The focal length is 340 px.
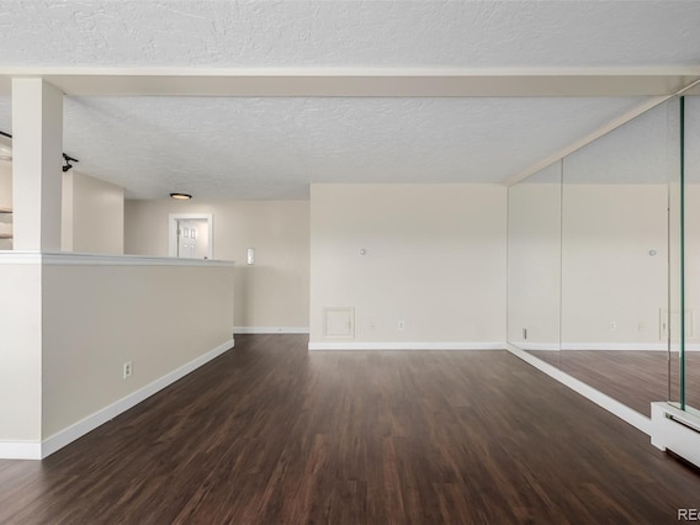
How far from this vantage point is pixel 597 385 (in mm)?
3066

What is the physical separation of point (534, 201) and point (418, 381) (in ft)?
8.88

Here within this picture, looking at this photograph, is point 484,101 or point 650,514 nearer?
point 650,514

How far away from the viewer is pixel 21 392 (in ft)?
7.42

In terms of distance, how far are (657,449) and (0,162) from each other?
730cm

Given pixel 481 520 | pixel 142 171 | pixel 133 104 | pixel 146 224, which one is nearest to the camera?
pixel 481 520

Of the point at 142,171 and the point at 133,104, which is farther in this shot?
the point at 142,171

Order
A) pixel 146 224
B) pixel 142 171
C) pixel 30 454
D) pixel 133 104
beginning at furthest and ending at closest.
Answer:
pixel 146 224, pixel 142 171, pixel 133 104, pixel 30 454

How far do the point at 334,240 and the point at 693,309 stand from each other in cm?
401

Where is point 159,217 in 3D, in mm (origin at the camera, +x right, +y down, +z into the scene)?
(-3669, -871, 6778)

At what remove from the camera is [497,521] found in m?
1.59

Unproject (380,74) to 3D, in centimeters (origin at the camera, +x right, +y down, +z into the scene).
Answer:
(20, -120, 218)

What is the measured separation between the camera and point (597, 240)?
10.6 ft

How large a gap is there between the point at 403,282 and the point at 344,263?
95cm

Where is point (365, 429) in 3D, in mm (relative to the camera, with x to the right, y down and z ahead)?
(122, 1253, 2560)

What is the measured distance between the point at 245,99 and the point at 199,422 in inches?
100

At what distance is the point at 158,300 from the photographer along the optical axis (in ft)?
11.4

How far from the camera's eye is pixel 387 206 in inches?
205

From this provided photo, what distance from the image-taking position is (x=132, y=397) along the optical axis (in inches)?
121

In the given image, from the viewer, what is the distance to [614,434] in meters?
2.43

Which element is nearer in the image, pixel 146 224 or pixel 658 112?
pixel 658 112

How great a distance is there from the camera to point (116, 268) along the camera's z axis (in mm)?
2930

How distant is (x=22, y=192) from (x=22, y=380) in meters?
1.23
